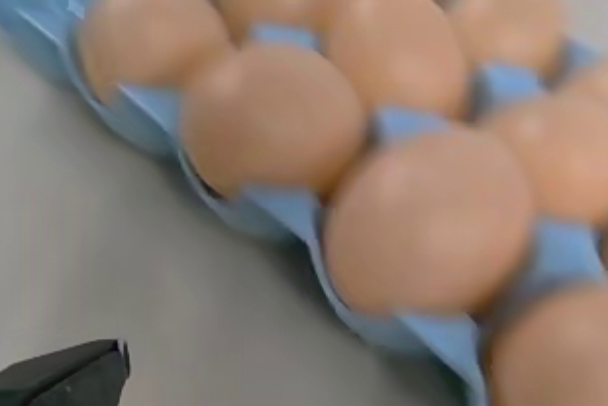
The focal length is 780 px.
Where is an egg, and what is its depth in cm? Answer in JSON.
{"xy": [430, 222], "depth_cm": 16.4}
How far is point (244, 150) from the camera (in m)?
0.18
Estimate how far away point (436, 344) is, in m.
0.17
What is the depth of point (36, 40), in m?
0.23
